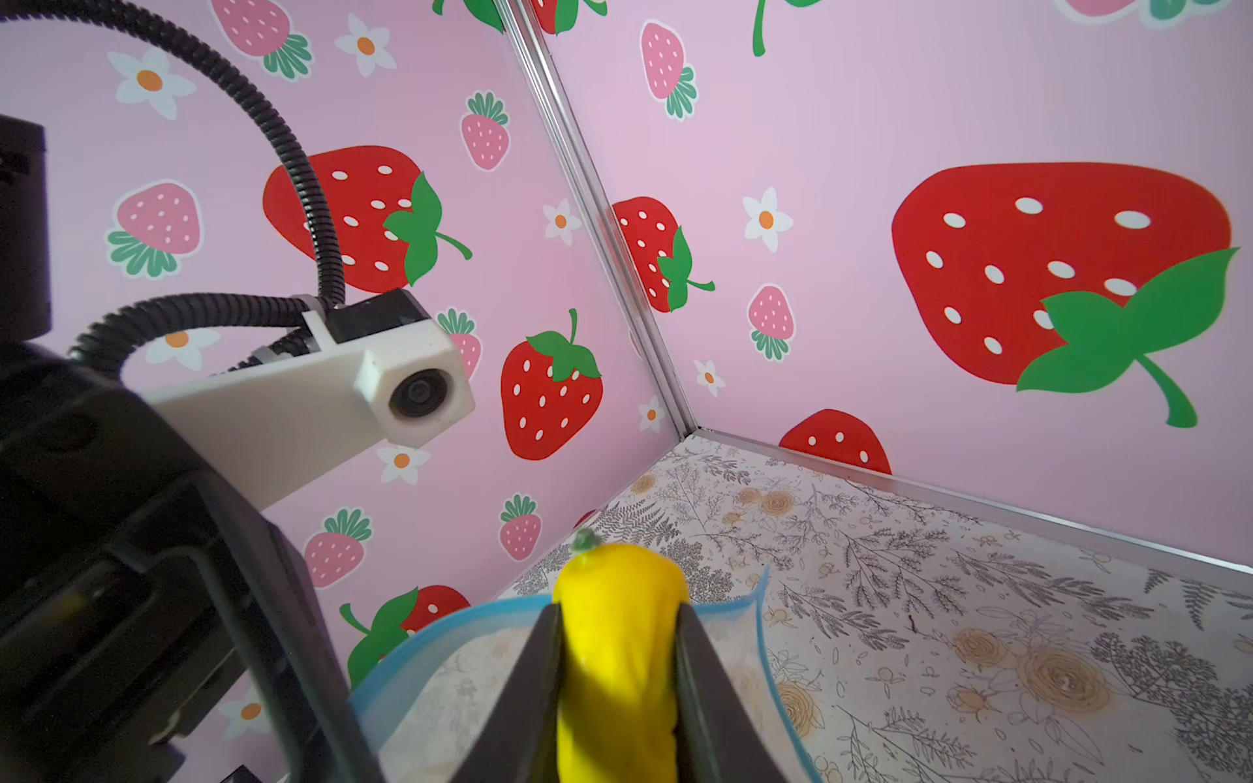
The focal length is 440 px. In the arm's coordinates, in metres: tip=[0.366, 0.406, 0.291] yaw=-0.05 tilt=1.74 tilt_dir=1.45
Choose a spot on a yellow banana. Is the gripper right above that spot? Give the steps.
Yellow banana: pixel (617, 611)
Going straight down, the gripper lands at: (615, 630)
Offset right in the image ≈ 0.004 m
Offset up in the image ≈ -0.009 m (measured in the arm's xy plane; from this camera angle, the point appears above the landing spot)
Image right, in the arm's axes = (cos(yaw), sin(yaw)) = (cos(-0.05), sin(-0.05)) = (0.999, -0.050)
Image up, in the arm's axes = (-sin(yaw), cos(yaw)) = (0.050, 0.999)
Move = offset right × image right + offset up × image up = 0.004 × (0.999, -0.050) + (-0.009) × (0.050, 0.999) = (0.004, -0.009) m
New position = tip + move = (0.366, 0.406) + (0.004, -0.009) = (0.370, 0.397) m
Distance to move = √(0.004² + (-0.009)²) = 0.010 m
Lined up (within 0.02 m)? 0.010 < 0.02, so yes
